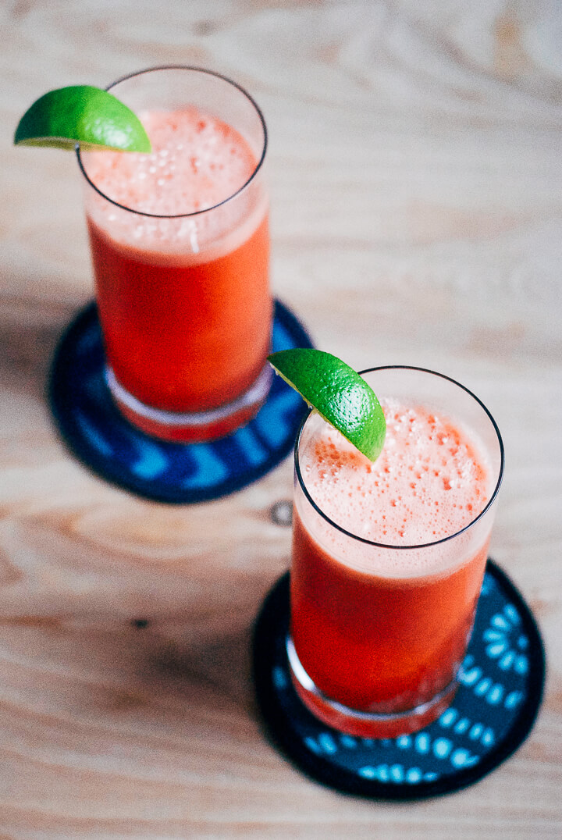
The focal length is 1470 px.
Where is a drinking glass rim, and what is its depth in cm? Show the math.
Location: (418, 544)
Edge pixels: (316, 510), (496, 423)
Apparent span = √((496 − 316)² + (510 − 423)²) = 200 px
Physical span ≈ 6.1 cm
Depth = focal length × physical span / apparent span = 1470 × 6.1 / 200 = 44.8 cm
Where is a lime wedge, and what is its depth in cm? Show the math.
Location: (80, 122)
Edge pixels: (22, 117), (143, 129)
Apparent span = √((143 − 22)² + (129 − 117)²) = 122 px
Physical span ≈ 4.4 cm
Depth = focal length × physical span / apparent span = 1470 × 4.4 / 122 = 53.0 cm
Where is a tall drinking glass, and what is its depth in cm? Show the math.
Location: (184, 255)
Edge pixels: (182, 66), (186, 439)
Apparent span = √((186 − 182)² + (439 − 66)²) = 373 px
Physical span ≈ 14.4 cm
Depth = focal length × physical span / apparent span = 1470 × 14.4 / 373 = 56.8 cm
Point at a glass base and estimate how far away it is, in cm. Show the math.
Location: (364, 718)
Edge pixels: (295, 689), (431, 721)
Apparent span = √((431 − 295)² + (721 − 689)²) = 140 px
Physical span ≈ 5.1 cm
Depth = focal length × physical span / apparent span = 1470 × 5.1 / 140 = 53.5 cm
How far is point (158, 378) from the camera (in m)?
0.591
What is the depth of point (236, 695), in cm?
54.7
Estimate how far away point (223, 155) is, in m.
0.570
